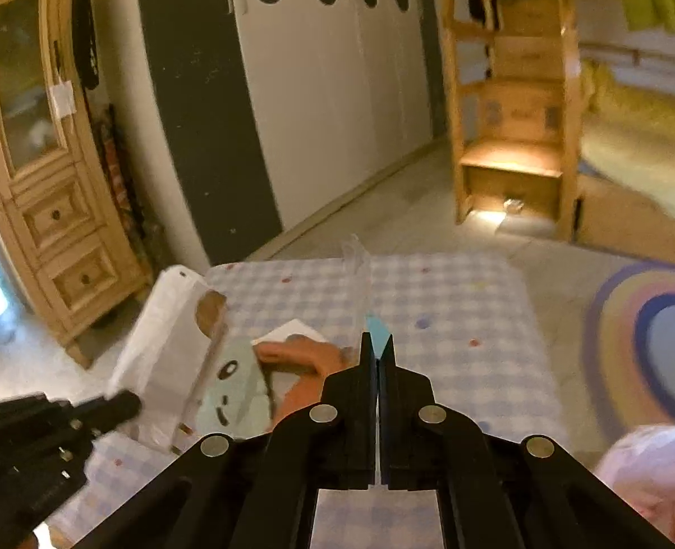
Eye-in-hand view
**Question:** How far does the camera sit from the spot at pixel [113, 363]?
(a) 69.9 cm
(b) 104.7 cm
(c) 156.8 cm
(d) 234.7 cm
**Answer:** b

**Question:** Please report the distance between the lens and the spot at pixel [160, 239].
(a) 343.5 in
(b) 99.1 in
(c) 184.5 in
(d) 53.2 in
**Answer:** d

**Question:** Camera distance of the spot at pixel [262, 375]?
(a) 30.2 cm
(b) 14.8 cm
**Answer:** a

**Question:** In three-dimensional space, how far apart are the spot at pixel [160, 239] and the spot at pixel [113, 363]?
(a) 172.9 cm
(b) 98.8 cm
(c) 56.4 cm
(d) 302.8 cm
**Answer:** c

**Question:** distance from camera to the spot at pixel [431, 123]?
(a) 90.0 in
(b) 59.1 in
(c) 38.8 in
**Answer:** a

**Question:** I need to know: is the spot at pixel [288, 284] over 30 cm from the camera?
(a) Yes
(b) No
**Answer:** a

